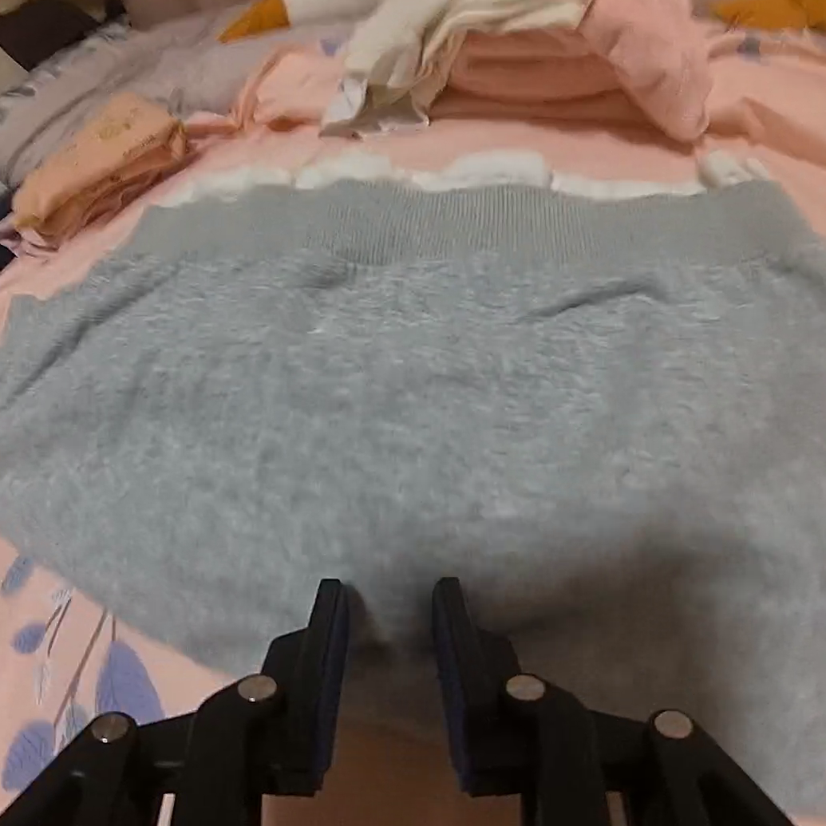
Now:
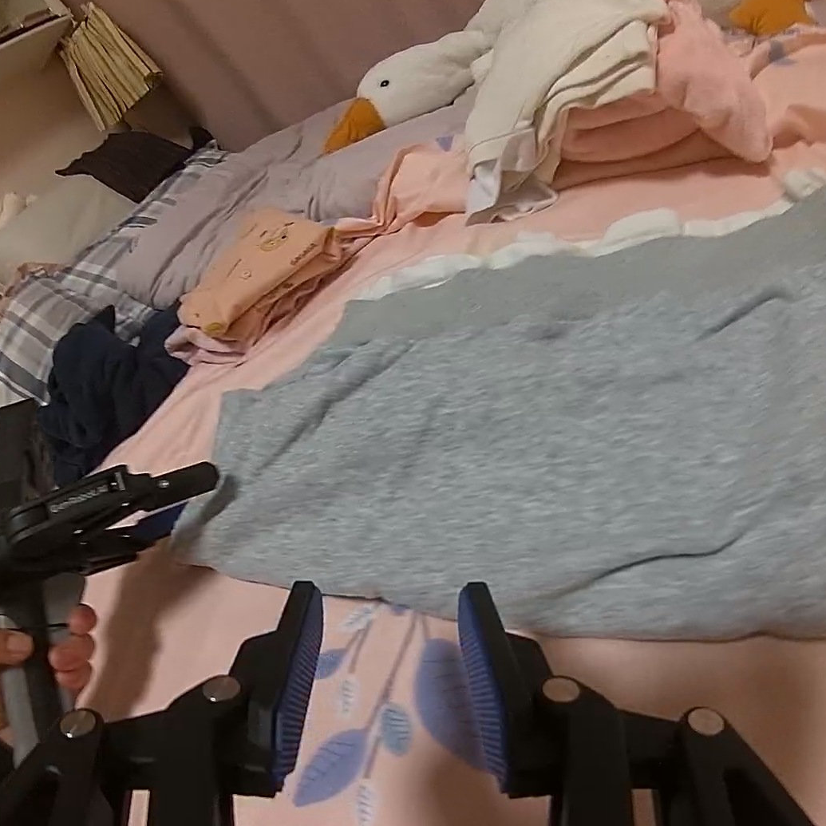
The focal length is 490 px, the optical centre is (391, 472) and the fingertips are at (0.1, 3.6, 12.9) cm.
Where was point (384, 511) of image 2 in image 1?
[88, 479]
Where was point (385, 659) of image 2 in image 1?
[72, 652]
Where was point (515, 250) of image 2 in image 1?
[328, 170]
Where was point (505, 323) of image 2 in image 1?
[278, 257]
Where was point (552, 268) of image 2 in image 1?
[363, 198]
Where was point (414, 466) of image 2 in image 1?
[122, 430]
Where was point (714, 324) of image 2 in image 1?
[546, 306]
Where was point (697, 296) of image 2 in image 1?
[536, 266]
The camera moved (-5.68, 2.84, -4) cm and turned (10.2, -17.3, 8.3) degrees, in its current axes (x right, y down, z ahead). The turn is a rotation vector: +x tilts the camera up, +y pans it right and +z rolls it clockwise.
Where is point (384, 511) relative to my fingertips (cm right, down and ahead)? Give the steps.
In image 1: (88, 479)
Lens distortion: too large to triangulate
Depth by eye ~ 22.7 cm
Right of the camera = (x - centre x) * depth / focal length = (384 - 391) * 22.7 / 490 = -0.3 cm
Down from the camera = (y - centre y) * depth / focal length = (511 - 472) * 22.7 / 490 = 1.8 cm
From the fingertips = (right, down, depth) - fingertips = (-0.3, 1.8, 22.7) - (0.1, 3.6, 12.9) = (-0.4, -1.8, 9.8) cm
Between the fingers? no
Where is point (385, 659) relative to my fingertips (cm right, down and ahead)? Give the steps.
In image 1: (72, 652)
Lens distortion: too large to triangulate
Depth by eye ~ 18.9 cm
Right of the camera ~ -0.3 cm
Down from the camera ~ 7.6 cm
From the fingertips = (right, down, depth) - fingertips = (-0.3, 7.6, 18.9) - (0.1, 3.6, 12.9) = (-0.4, 4.0, 6.0) cm
Between the fingers? no
